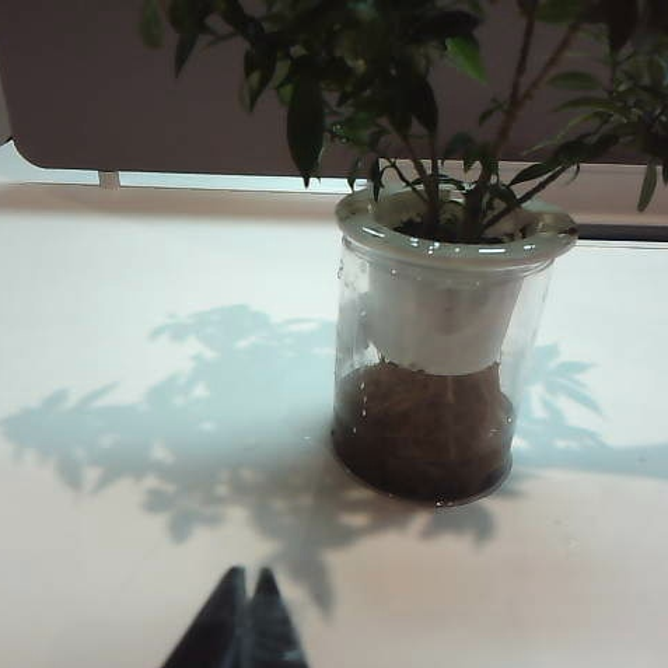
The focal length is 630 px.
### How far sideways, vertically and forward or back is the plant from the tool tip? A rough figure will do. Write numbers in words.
Two centimetres right, six centimetres up and fifteen centimetres forward.

